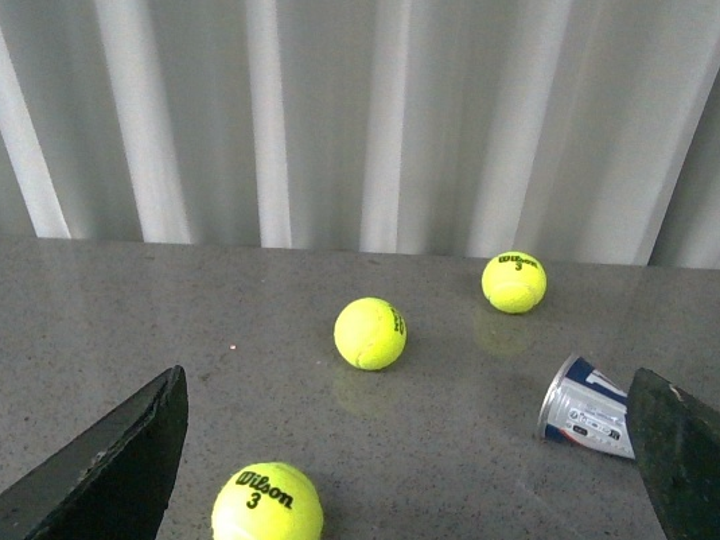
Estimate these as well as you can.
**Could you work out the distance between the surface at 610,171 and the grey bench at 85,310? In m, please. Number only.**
0.628

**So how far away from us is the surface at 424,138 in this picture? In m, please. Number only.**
0.630

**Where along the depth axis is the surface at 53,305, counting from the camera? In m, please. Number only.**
0.568

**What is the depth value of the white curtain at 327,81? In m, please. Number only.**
0.607

